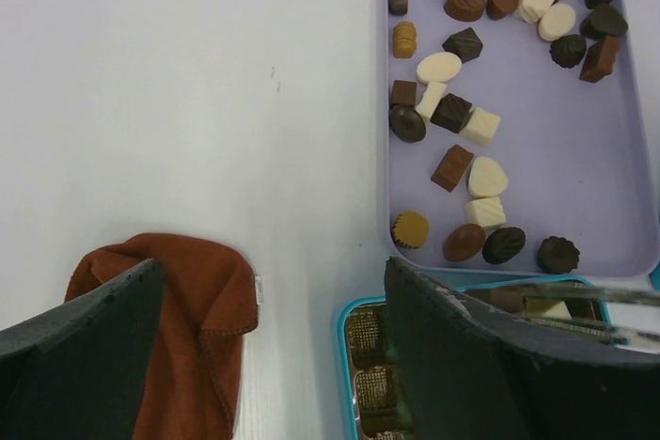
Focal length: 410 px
With respect to the fingers, the reddish-brown cloth seen at [209, 310] is located on the left.
With respect to the fingers, the purple tray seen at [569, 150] is located on the right.
The along-axis distance from the fingertips to the purple tray works out to 186 millimeters.
The camera sees the reddish-brown cloth seen at [209, 310] at a depth of 327 millimeters.
